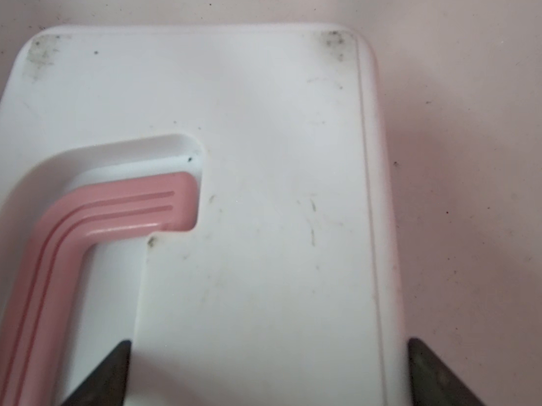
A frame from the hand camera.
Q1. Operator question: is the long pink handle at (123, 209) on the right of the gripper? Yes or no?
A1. no

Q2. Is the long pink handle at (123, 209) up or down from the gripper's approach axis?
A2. Move the gripper up.

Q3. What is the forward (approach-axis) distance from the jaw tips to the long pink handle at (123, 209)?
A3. Still 25 millimeters.

